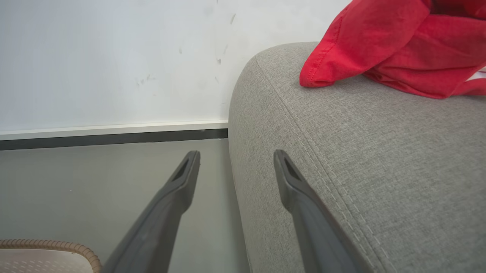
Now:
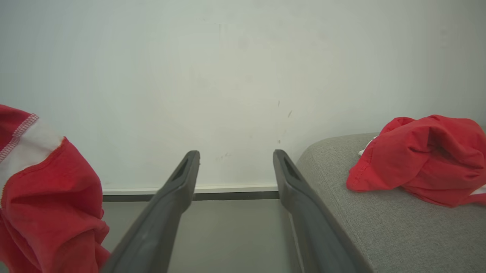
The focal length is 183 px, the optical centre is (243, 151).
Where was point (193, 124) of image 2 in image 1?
[86, 23]
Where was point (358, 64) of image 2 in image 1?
out of view
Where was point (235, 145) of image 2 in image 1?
[158, 62]
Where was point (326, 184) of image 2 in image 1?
[271, 88]
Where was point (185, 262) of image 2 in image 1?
[96, 219]
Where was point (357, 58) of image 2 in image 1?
out of view
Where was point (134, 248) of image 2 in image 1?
on the gripper
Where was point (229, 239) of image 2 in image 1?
[157, 187]
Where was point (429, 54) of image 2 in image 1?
out of view
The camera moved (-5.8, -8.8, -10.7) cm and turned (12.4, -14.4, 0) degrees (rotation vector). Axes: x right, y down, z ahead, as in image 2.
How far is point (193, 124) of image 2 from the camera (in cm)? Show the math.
In image 1: (86, 23)
Lens distortion: too large to triangulate
Depth ≈ 57.7 cm
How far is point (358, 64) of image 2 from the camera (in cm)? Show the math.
In image 1: out of view, so can't triangulate
Depth ≈ 46.3 cm
